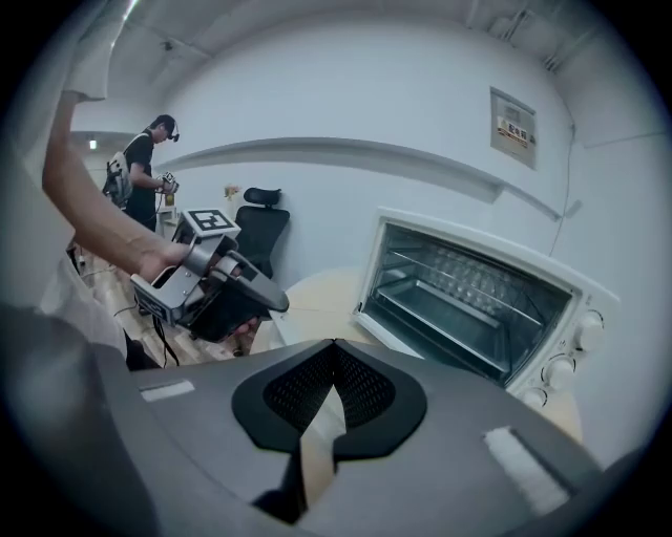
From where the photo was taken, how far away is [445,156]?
75.1 cm

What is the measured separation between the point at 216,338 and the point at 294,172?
4.331 feet

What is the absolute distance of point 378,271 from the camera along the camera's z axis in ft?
1.079

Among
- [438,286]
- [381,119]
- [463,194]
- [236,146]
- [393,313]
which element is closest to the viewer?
[393,313]

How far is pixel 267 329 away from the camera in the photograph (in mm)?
299

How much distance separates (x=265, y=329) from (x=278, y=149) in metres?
1.431

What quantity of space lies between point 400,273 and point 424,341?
0.595 feet

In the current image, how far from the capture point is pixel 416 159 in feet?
2.999

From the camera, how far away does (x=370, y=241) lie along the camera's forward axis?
0.312 m

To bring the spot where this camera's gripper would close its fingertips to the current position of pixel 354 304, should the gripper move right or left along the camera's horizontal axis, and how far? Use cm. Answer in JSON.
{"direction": "right", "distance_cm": 4.7}

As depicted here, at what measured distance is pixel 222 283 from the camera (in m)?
0.166

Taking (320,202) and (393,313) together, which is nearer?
(393,313)

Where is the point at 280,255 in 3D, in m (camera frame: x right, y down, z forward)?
(-0.535, -0.081, 1.445)

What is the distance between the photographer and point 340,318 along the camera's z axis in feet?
1.248

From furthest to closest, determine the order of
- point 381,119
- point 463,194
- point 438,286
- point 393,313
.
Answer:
point 463,194
point 381,119
point 438,286
point 393,313

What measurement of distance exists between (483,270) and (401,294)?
0.209m

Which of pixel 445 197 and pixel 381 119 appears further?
pixel 445 197

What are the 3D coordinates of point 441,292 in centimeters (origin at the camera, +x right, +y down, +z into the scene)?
(30.2, 8.2, 40.9)

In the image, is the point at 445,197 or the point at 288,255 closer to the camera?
the point at 445,197

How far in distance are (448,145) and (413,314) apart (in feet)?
3.551

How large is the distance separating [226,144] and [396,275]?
6.020 feet

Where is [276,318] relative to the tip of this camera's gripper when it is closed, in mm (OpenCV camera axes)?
(-73, 19, 89)

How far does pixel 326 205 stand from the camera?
118.2 cm

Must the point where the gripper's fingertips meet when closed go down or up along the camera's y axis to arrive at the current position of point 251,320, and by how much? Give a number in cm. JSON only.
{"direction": "down", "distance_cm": 2.4}

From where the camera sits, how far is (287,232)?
1.350 m

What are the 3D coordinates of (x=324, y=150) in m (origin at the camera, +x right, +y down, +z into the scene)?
(-0.095, -0.862, 1.049)

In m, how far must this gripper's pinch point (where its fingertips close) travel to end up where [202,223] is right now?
0.199
